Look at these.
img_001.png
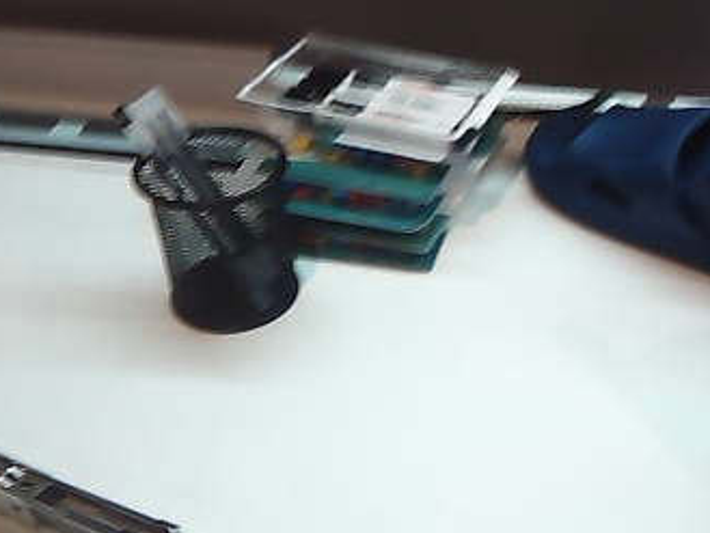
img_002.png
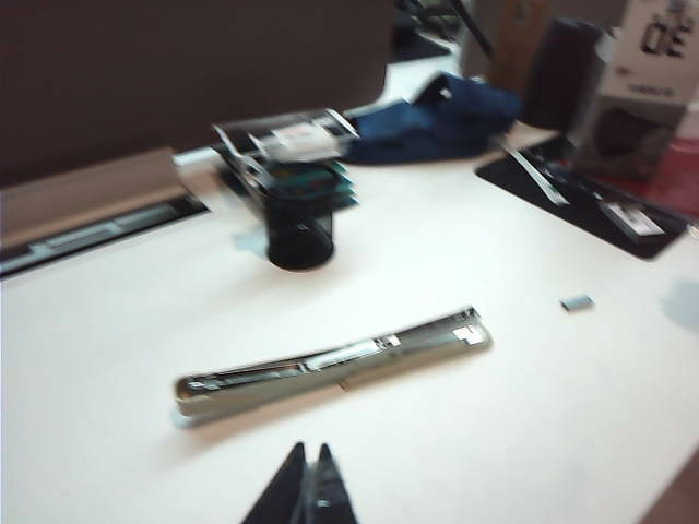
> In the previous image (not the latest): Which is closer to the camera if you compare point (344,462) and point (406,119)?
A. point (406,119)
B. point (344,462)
B. point (344,462)
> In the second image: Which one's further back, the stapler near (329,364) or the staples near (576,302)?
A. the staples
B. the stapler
A. the staples
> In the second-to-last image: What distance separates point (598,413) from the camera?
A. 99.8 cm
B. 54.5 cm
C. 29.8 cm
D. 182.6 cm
B. 54.5 cm
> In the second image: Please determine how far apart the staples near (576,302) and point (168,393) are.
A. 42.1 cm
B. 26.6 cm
A. 42.1 cm
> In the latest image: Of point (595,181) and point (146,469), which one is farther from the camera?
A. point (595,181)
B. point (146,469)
A. point (595,181)
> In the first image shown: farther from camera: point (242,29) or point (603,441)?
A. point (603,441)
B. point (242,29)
B. point (242,29)
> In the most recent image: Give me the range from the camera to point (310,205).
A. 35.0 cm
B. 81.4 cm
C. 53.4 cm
C. 53.4 cm
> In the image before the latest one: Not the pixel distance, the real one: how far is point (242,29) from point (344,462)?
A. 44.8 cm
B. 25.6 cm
A. 44.8 cm
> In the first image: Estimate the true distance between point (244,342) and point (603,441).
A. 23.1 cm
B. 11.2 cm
A. 23.1 cm
